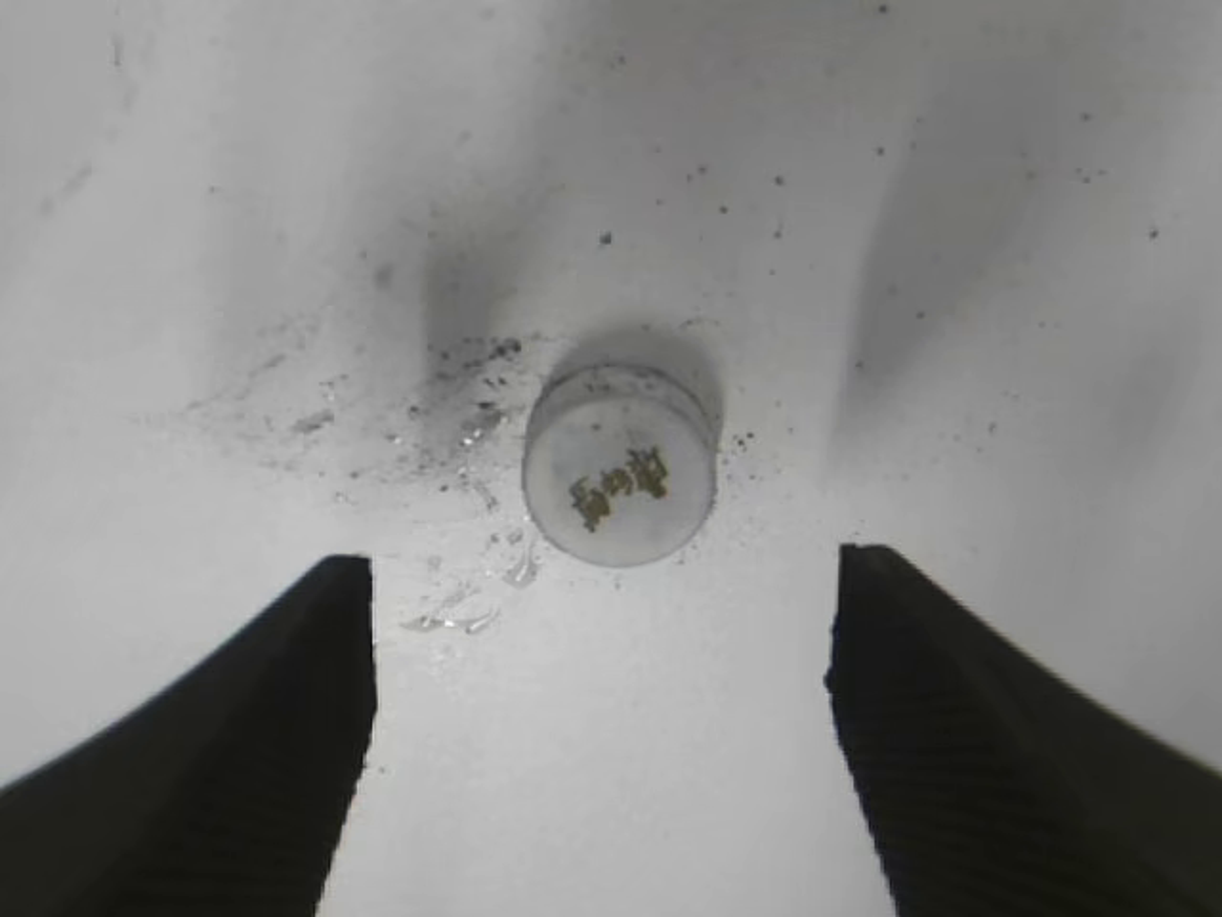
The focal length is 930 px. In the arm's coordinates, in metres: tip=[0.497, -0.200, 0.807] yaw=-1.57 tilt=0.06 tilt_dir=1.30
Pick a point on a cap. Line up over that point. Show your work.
Cap: at (621, 469)
Going straight down, the gripper lands at: (613, 533)
Error right in the picture ~ 0.001 m
Error up in the picture ~ 0.011 m
Picture right, in the arm's axes = (cos(yaw), sin(yaw)) = (cos(-1.57), sin(-1.57)) = (0.001, -1.000)
Picture up, in the arm's axes = (-sin(yaw), cos(yaw)) = (1.000, 0.001)
Move = error right * picture right + error up * picture up = 0.001 * (0.001, -1.000) + 0.011 * (1.000, 0.001) = (0.011, -0.001) m
Goal = tip + move = (0.497, -0.200) + (0.011, -0.001) = (0.508, -0.201) m
Distance to move = sqrt(0.011**2 + (-0.001)**2) = 0.011 m
Lined up before moving (within 0.02 m)? 0.011 < 0.02, so yes
